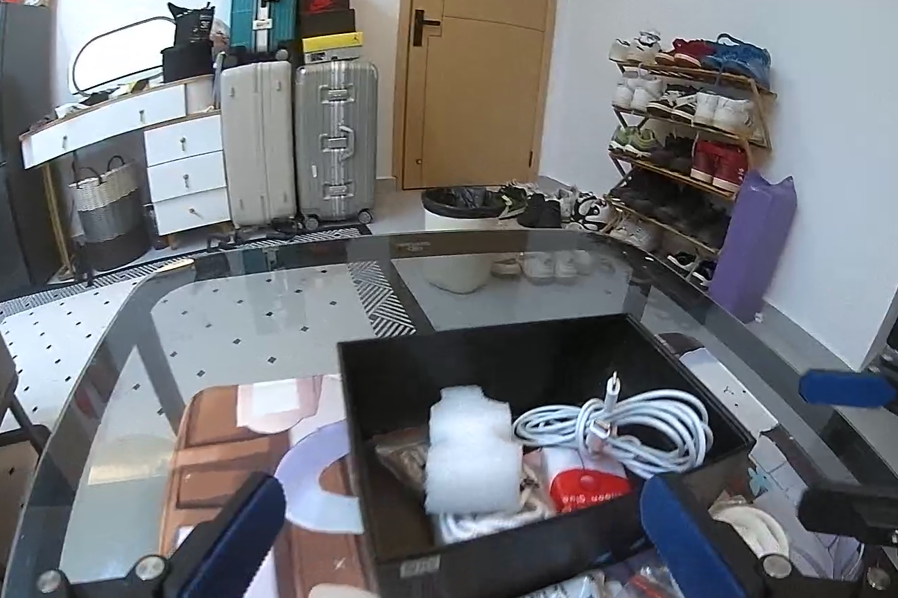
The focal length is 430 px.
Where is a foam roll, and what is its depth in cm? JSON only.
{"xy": [473, 474], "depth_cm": 15.6}
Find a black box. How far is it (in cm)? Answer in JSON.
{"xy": [557, 362], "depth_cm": 25.6}
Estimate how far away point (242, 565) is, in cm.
8.0
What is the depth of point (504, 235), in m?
0.585
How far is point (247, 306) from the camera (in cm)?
37.9
